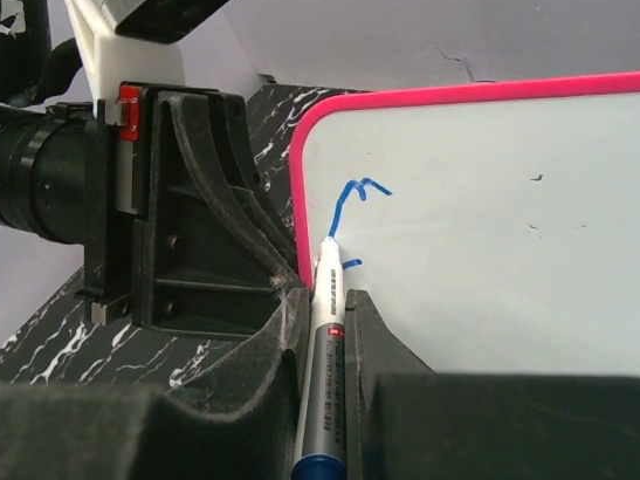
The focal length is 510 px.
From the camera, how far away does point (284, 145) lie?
0.654 metres

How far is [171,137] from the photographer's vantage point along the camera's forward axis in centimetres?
19.7

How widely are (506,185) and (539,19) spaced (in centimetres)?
41.6

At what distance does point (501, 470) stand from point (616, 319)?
0.155 m

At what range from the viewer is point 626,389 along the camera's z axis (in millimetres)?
34

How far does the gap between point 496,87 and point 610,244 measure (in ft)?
0.203

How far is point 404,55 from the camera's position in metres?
0.630

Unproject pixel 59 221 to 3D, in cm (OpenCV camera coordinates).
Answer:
(-11.0, -0.8, 22.2)

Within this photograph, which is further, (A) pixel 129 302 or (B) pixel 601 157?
(A) pixel 129 302

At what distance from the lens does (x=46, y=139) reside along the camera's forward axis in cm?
21.7

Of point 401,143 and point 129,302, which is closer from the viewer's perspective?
point 401,143

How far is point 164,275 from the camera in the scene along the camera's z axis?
0.211 metres

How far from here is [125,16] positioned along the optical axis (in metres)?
0.182

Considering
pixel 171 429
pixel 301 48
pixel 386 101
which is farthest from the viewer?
pixel 301 48

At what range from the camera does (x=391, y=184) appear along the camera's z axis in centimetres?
18.6

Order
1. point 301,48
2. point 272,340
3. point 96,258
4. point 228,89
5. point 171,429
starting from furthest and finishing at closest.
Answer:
point 228,89 > point 301,48 > point 96,258 > point 272,340 > point 171,429

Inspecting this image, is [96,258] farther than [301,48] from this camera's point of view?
No

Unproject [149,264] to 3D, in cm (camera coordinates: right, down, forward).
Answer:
(-6.7, 0.9, 20.5)

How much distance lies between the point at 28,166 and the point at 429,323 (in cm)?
17.5

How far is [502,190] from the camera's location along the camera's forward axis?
0.548ft

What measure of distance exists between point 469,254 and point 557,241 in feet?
0.098

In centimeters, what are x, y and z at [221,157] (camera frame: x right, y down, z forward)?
(-4.2, -3.6, 22.3)

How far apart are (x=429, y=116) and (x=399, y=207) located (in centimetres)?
3.5
